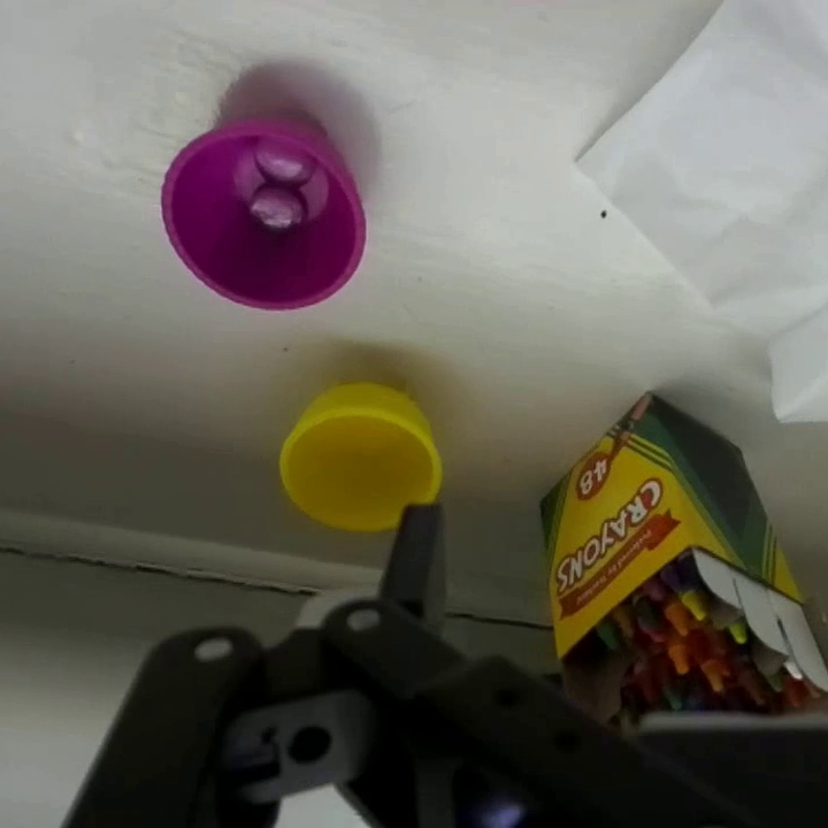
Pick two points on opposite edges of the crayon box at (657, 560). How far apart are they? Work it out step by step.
Physical size ~ 8.6 cm
Opposite edges: (548, 575), (778, 545)
Size in the image = sqrt((778 - 548)**2 + (575 - 545)**2) = 232 px
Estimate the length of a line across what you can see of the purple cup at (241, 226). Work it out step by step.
Physical size ~ 5.8 cm
Opposite edges: (180, 258), (351, 172)
Size in the image = sqrt((351 - 180)**2 + (258 - 172)**2) = 191 px
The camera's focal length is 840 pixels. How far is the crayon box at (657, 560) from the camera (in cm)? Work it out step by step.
Distance = focal length * physical size / size in the image = 840 * 8.6 / 232 = 31.1 cm
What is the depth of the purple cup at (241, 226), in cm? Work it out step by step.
Distance = focal length * physical size / size in the image = 840 * 5.8 / 191 = 25.5 cm
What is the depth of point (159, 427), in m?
0.331
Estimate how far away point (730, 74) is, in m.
0.258
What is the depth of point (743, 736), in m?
0.094
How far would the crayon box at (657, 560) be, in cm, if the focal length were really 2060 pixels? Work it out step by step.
Distance = focal length * physical size / size in the image = 2060 * 8.6 / 232 = 76.4 cm
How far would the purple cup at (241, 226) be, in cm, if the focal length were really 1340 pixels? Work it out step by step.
Distance = focal length * physical size / size in the image = 1340 * 5.8 / 191 = 40.7 cm
